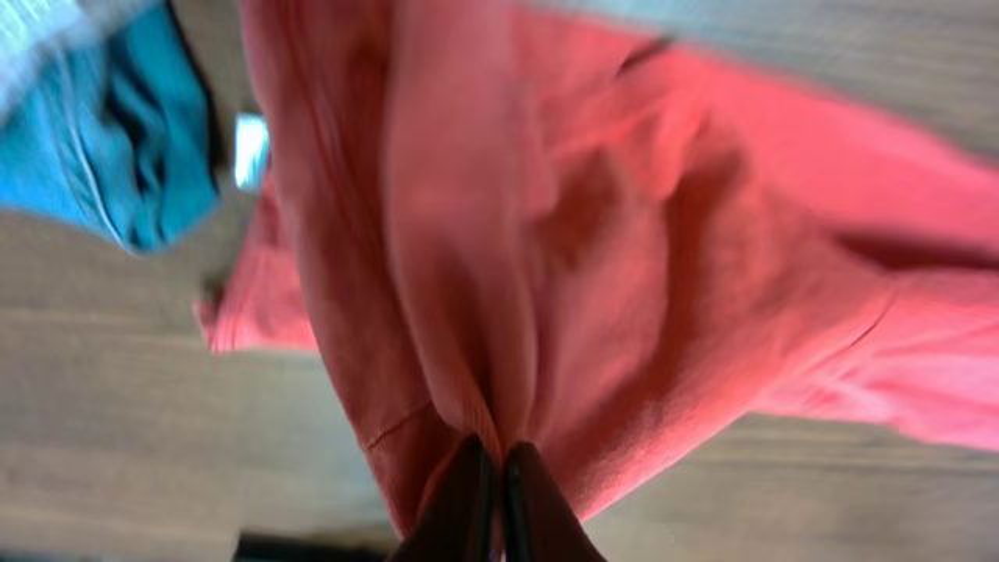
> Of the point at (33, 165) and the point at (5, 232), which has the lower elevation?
the point at (5, 232)
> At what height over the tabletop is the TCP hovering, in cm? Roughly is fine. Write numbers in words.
fifteen centimetres
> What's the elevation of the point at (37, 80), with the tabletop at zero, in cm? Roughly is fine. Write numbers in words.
three centimetres
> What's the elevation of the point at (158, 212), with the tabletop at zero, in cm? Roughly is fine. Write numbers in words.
three centimetres
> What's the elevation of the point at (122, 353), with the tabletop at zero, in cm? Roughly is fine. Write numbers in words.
zero centimetres
